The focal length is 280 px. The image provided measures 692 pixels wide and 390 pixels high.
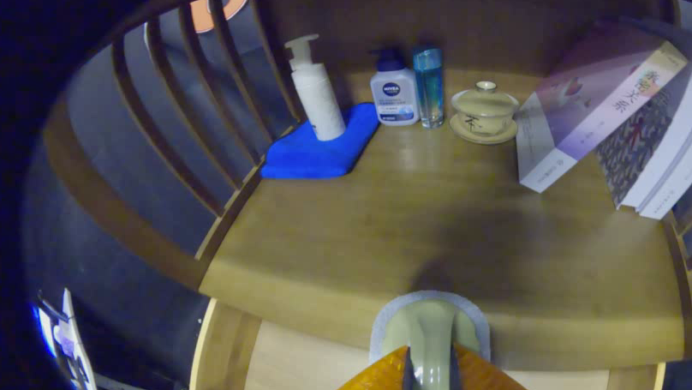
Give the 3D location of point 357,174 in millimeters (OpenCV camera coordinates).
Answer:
(13, -29, 337)

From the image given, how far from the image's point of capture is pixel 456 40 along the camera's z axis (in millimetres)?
276

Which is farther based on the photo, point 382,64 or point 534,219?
point 382,64

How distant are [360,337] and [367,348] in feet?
0.039

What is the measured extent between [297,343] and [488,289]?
266 millimetres

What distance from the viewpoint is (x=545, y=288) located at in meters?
0.165

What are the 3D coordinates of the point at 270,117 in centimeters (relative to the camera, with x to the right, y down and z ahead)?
(-12.5, -13.8, 40.4)

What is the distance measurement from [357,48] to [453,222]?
30.0cm

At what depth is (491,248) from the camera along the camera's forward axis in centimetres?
21.0

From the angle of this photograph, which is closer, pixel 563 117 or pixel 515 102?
pixel 563 117

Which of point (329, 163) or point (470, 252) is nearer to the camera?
point (470, 252)

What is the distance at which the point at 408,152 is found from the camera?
0.341 meters

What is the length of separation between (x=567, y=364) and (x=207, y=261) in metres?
0.393

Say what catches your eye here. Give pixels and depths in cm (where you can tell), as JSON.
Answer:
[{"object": "blue cloth", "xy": [319, 149], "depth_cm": 36.2}, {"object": "drawer", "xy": [289, 367], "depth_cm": 29.4}, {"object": "white pump bottle", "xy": [315, 93], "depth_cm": 34.0}, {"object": "dark cap", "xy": [390, 60], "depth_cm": 31.0}, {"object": "clear blue bottle", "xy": [429, 84]}, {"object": "saucer", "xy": [484, 138], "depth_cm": 29.9}]

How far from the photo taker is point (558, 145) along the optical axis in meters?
0.185

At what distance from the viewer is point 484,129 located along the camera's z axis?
0.287 meters

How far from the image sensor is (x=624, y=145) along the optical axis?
17.2 cm

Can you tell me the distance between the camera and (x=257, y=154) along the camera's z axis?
391 millimetres
